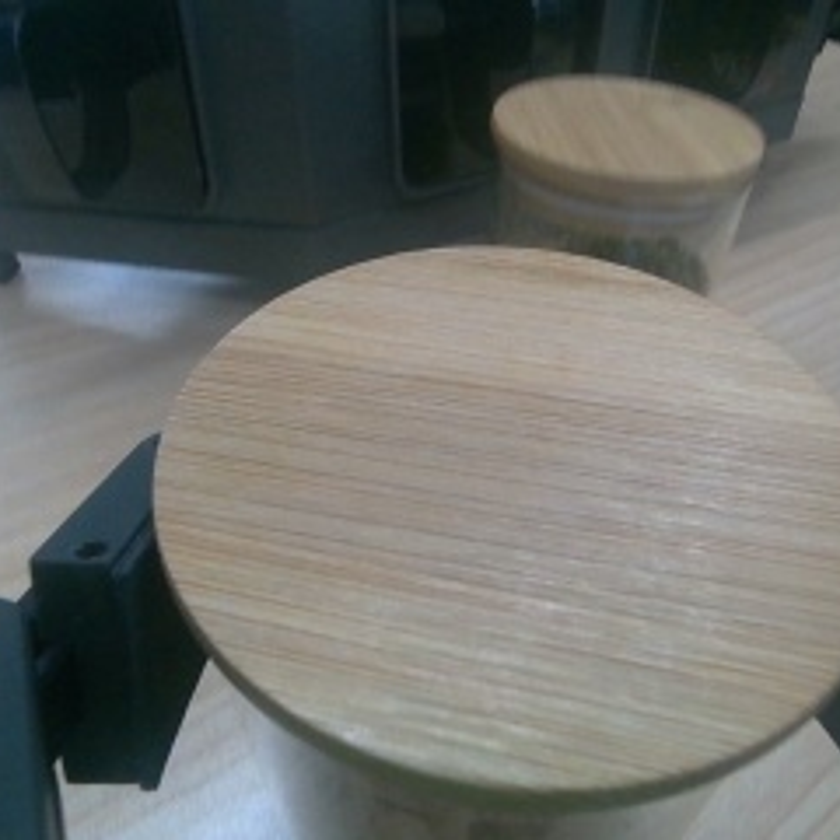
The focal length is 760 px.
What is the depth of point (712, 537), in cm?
6.3
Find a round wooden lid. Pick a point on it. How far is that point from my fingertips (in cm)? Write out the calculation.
Where the fingertips would meet: at (481, 470), depth ≈ 11.4 cm
Round wooden lid: at (614, 138), depth ≈ 18.3 cm
Ahead = object depth − fingertip depth = 18.3 − 11.4 = 6.9 cm
Right of the fingertips ≈ 3.8 cm
Down from the fingertips ≈ -7.6 cm
Straight-line distance = √(ahead² + right² + down²) = √(6.9² + 3.8² + (-7.6)²) = 10.9 cm
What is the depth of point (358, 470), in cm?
6.5
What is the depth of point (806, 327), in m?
0.276
